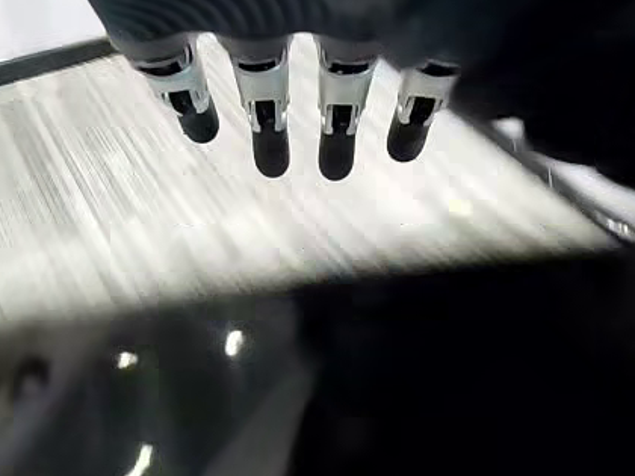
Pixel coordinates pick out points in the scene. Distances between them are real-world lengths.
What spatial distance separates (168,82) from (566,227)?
28.74 inches

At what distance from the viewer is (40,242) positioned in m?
0.60

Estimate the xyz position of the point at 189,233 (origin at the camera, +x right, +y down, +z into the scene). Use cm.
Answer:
(-17.3, -0.7, 63.6)

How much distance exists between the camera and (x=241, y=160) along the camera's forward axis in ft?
2.35

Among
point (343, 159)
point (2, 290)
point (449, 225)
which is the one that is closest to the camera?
point (343, 159)

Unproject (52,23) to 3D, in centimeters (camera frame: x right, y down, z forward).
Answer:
(-44.1, -35.7, 77.1)

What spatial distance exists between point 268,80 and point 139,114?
0.68m

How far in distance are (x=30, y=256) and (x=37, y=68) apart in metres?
0.37

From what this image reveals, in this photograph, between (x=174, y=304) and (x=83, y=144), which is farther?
(x=83, y=144)

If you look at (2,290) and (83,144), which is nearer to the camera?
(2,290)

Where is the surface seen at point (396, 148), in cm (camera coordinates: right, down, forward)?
(3.0, -3.4, 17.9)

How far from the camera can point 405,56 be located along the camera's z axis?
0.07m

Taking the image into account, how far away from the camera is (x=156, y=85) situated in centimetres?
12.8

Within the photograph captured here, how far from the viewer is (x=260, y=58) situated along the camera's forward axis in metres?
0.11

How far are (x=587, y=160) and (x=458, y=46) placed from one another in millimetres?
41

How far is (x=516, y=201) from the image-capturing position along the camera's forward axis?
0.74 metres

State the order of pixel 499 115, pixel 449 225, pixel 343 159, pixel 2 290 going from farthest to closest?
pixel 449 225 → pixel 2 290 → pixel 343 159 → pixel 499 115

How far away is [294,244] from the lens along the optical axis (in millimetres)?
647

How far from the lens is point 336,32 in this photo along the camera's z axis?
0.08m

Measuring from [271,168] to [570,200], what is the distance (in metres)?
0.71

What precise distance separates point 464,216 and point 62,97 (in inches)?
26.04

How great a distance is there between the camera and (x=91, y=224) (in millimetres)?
625

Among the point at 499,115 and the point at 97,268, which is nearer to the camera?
the point at 499,115
